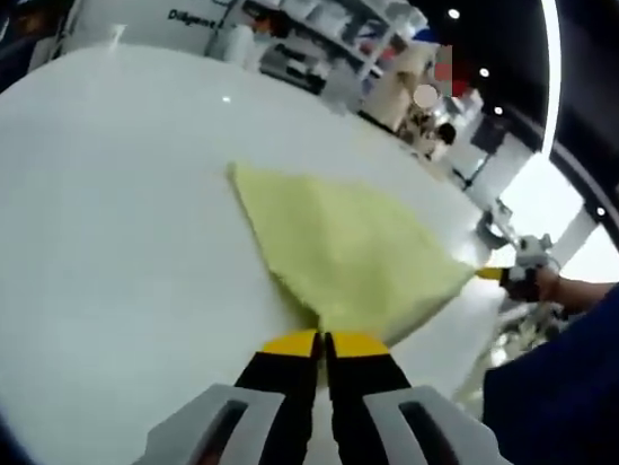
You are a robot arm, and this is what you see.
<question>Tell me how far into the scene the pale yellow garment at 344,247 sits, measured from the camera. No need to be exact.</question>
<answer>The camera is separated from the pale yellow garment at 344,247 by 9 inches.</answer>
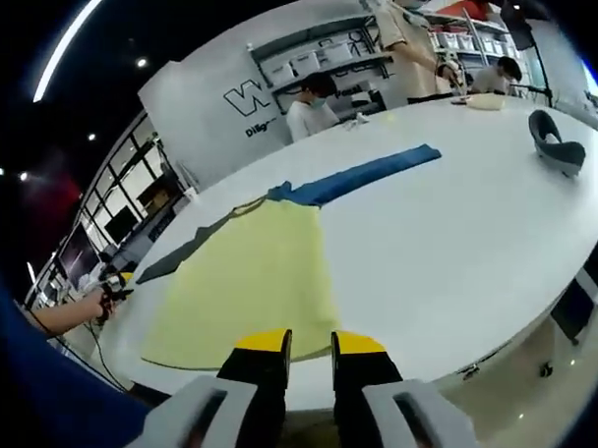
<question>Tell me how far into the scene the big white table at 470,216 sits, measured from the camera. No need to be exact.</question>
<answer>The camera is separated from the big white table at 470,216 by 8 inches.</answer>
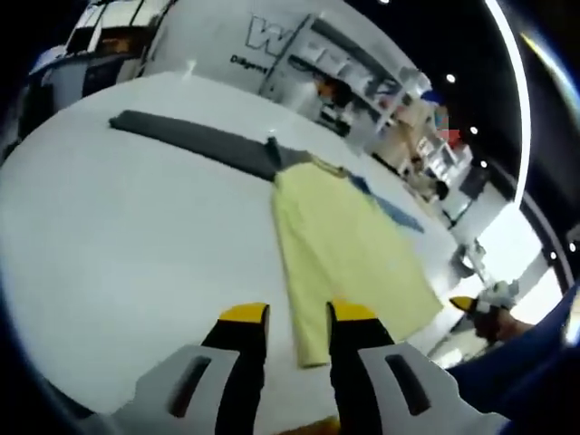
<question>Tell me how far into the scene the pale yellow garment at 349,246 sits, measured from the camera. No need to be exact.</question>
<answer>The camera is separated from the pale yellow garment at 349,246 by 11 inches.</answer>
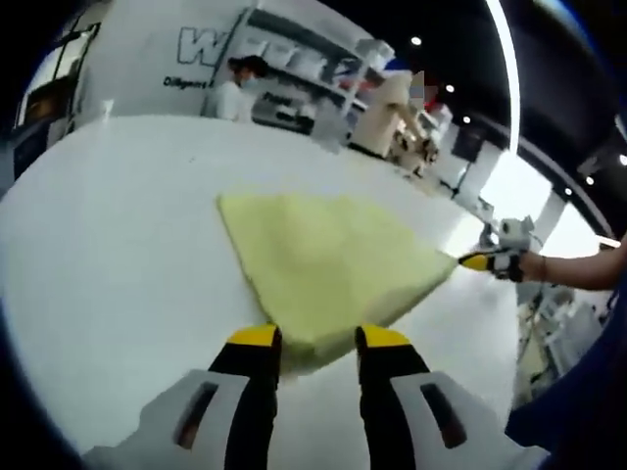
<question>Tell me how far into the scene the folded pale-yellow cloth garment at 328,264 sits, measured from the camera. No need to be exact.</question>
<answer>The camera is separated from the folded pale-yellow cloth garment at 328,264 by 9 inches.</answer>
